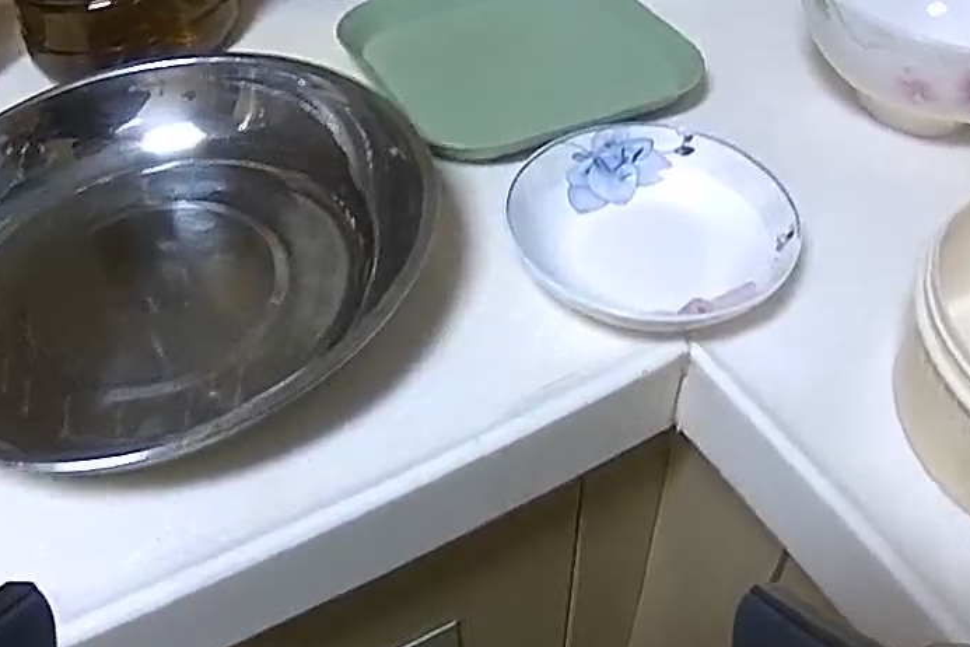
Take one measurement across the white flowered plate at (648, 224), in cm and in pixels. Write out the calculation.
Actual span ≈ 10.2 cm
Edges: (510, 228), (801, 228)
Span in pixels = 801 - 510 = 291 px
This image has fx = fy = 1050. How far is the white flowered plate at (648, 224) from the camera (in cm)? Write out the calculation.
Distance from the camera = focal length × actual span / span in pixels = 1050 × 10.2 / 291 = 36.8 cm
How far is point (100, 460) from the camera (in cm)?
29.1
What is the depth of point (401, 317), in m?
0.35
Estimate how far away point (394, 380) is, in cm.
33.4
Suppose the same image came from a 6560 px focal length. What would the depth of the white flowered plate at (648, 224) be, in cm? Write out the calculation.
Distance from the camera = focal length × actual span / span in pixels = 6560 × 10.2 / 291 = 229.9 cm
